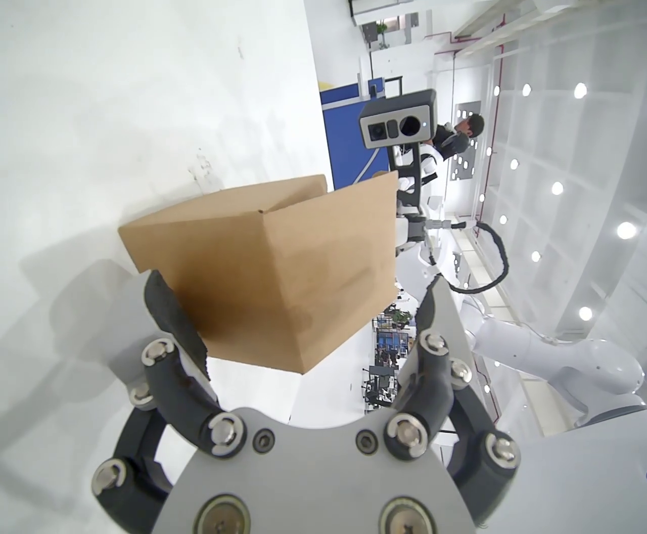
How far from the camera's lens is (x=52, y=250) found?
0.282 feet

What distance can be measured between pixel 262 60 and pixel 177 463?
1.182ft

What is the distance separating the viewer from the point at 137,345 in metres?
0.076

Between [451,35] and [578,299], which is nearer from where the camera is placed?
[578,299]

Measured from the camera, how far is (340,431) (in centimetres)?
6.0

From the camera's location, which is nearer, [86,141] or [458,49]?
[86,141]

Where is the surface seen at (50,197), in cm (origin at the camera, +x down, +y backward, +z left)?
(-2.9, -8.5, 10.2)

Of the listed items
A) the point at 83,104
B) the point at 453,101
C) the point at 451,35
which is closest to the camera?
the point at 83,104

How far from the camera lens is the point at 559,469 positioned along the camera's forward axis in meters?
0.303

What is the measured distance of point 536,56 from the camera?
475.3 centimetres

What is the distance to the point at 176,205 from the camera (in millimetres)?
139

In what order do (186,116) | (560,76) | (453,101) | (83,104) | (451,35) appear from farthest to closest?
(453,101), (451,35), (560,76), (186,116), (83,104)

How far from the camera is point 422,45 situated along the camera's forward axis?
5.595 metres

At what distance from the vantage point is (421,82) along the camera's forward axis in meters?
6.030

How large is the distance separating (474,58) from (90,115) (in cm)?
885.3

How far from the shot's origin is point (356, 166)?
1.050m

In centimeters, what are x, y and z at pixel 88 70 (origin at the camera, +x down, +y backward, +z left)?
(-9.0, -9.5, 10.1)

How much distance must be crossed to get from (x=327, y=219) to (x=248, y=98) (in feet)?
0.659

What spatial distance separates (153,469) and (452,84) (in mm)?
8640

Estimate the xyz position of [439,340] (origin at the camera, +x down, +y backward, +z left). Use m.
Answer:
(0.024, -0.084, -0.044)

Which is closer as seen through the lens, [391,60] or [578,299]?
[578,299]

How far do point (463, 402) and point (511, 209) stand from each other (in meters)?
8.161

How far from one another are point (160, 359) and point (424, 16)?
8.278 metres
